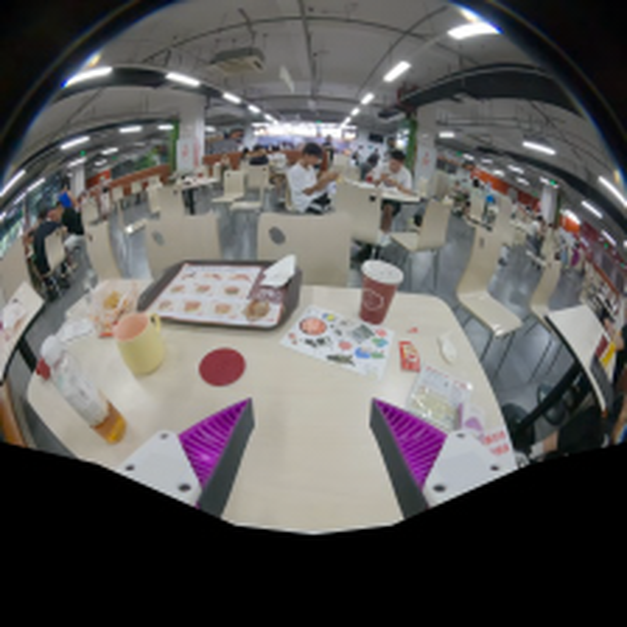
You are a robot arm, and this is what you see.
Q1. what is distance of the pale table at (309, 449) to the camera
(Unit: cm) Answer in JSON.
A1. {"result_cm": 31.6}

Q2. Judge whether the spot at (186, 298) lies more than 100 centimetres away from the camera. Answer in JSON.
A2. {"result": false}

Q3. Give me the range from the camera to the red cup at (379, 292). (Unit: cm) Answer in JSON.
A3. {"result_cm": 49.6}

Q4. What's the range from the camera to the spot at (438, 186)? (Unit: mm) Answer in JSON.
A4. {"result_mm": 4984}

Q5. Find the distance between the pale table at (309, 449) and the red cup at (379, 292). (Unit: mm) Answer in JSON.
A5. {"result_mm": 332}

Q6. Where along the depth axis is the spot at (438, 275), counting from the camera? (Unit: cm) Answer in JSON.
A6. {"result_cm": 261.0}

